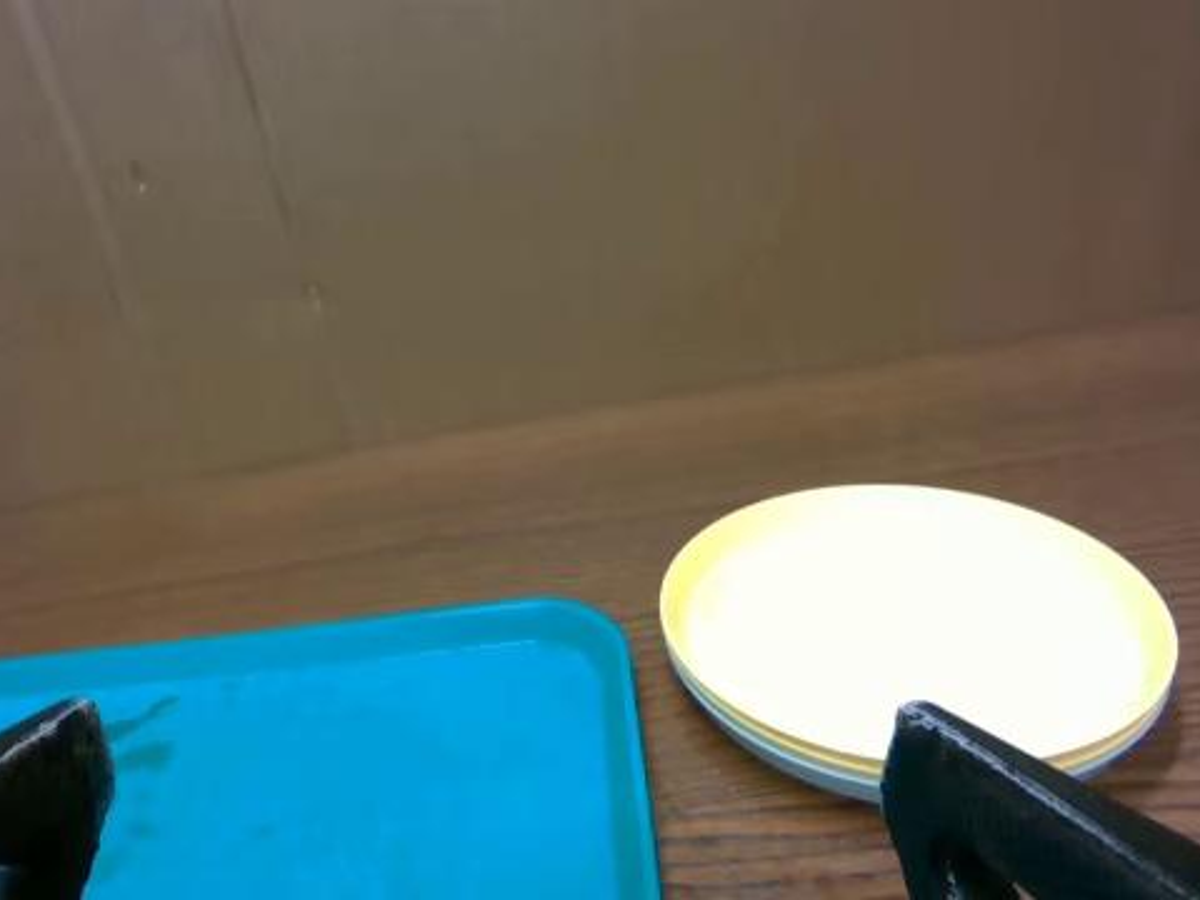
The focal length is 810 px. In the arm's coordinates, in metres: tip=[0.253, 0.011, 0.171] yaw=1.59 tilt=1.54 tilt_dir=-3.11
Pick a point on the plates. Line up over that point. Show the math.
Plates: at (918, 613)
Where the gripper would land: below the picture
Offset right in the picture ~ 0.150 m
Offset up in the picture ~ 0.214 m
Picture right, in the arm's axes = (cos(yaw), sin(yaw)) = (cos(1.59), sin(1.59)) = (-0.019, 1.000)
Picture up, in the arm's axes = (-sin(yaw), cos(yaw)) = (-1.000, -0.019)
Move = offset right * picture right + offset up * picture up = 0.150 * (-0.019, 1.000) + 0.214 * (-1.000, -0.019) = (-0.217, 0.146) m
New position = tip + move = (0.253, 0.011) + (-0.217, 0.146) = (0.036, 0.157) m
Length of the move = sqrt((-0.217)**2 + 0.146**2) = 0.262 m
Lined up before moving (within 0.02 m)? 0.262 >= 0.02, so no
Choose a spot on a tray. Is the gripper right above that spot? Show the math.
Tray: at (328, 753)
Where the gripper would land: below the picture
Offset right in the picture ~ -0.111 m
Offset up in the picture ~ 0.184 m
Picture right, in the arm's axes = (cos(yaw), sin(yaw)) = (cos(1.59), sin(1.59)) = (-0.019, 1.000)
Picture up, in the arm's axes = (-sin(yaw), cos(yaw)) = (-1.000, -0.019)
Move = offset right * picture right + offset up * picture up = -0.111 * (-0.019, 1.000) + 0.184 * (-1.000, -0.019) = (-0.182, -0.114) m
New position = tip + move = (0.253, 0.011) + (-0.182, -0.114) = (0.071, -0.103) m
Length of the move = sqrt((-0.182)**2 + (-0.114)**2) = 0.215 m
Lined up (within 0.02 m)? 0.215 >= 0.02, so no
